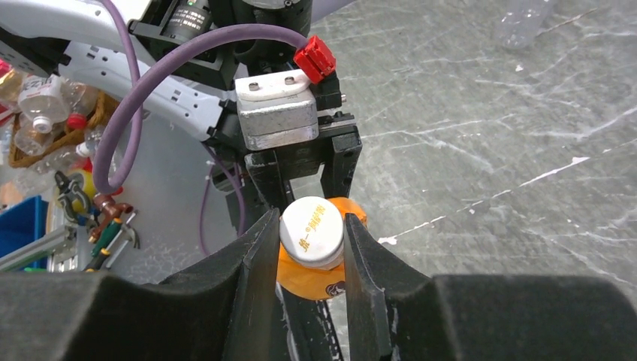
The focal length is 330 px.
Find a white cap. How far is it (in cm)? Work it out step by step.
Location: (310, 229)
Edges: (310, 267), (312, 196)
Span in the image = sqrt((312 - 310)**2 + (267 - 196)**2) = 71 px
Physical span ~ 3.1 cm
Distance = focal length * physical span / span in the image = 330 * 3.1 / 71 = 14.4 cm
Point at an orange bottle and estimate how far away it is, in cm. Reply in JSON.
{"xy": [324, 212], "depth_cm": 14.8}
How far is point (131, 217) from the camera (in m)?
0.680
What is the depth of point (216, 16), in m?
0.241
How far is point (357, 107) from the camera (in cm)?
60.8
